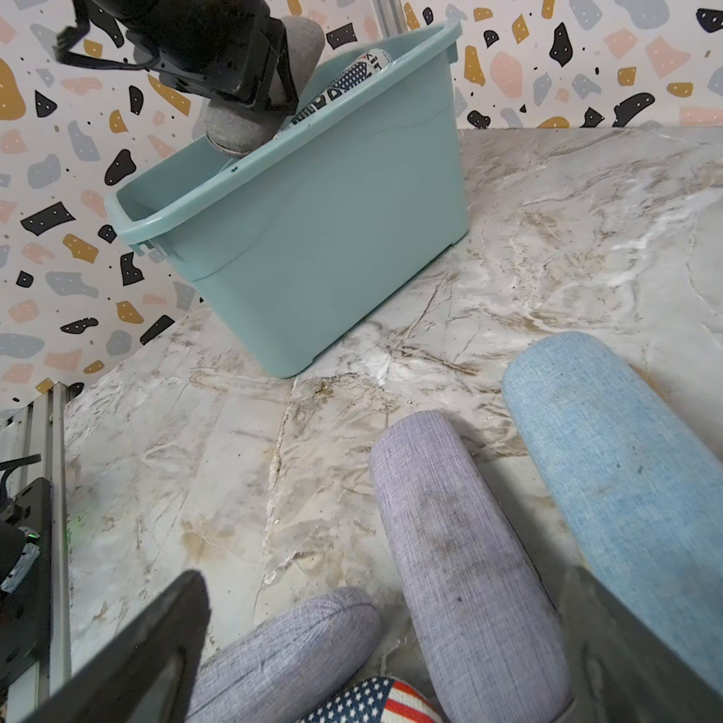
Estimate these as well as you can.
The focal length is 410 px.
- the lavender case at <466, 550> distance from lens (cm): 19.1
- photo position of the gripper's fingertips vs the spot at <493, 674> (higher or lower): higher
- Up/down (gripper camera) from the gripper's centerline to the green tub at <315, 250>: up
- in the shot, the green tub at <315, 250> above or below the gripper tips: above
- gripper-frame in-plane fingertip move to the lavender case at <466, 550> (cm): 3.8 to the right; 7.3 down
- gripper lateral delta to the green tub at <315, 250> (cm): 6.0 to the left
